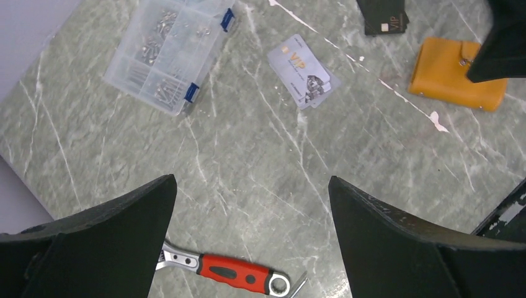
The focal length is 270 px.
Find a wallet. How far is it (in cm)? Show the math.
Position in the image: (441, 82)
Endpoints: (453, 103), (468, 41)
Size in the image = √((468 - 453)² + (103 - 41)²) = 64 px
Physical size ≈ 7.9 cm
Depth = focal length · physical size / size in the image = 270 · 7.9 / 64 = 33.3 cm
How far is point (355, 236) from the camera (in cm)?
10.9
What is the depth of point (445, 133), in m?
0.352
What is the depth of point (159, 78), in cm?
38.8
